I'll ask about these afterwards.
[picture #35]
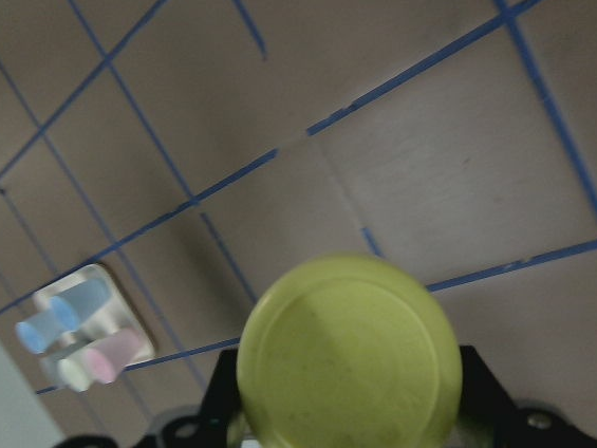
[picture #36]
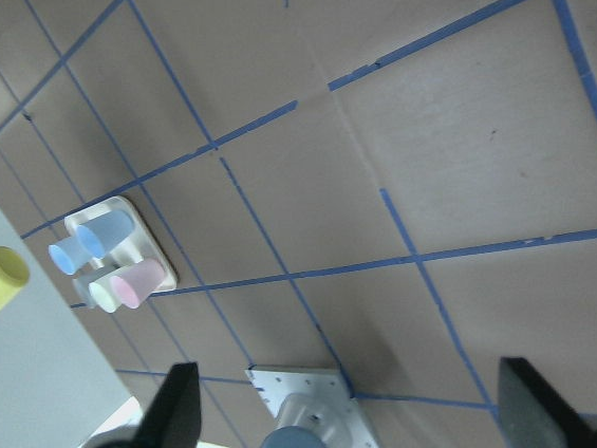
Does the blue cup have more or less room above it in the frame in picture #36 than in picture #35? less
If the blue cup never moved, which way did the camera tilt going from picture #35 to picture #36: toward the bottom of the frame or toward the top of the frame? toward the bottom of the frame
